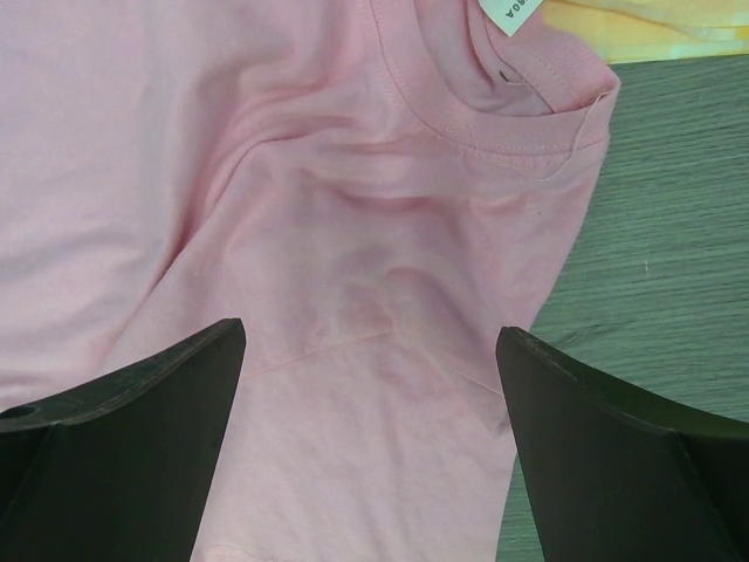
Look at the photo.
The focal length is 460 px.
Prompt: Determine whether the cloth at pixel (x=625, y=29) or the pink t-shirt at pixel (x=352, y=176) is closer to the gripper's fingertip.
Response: The pink t-shirt.

